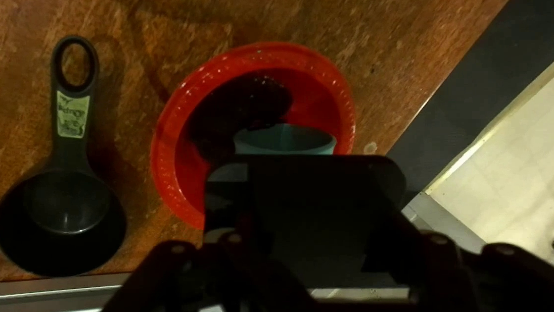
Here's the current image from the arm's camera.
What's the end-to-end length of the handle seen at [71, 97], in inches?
About 3.1 inches
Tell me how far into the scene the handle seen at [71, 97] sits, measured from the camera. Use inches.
About 8.0 inches
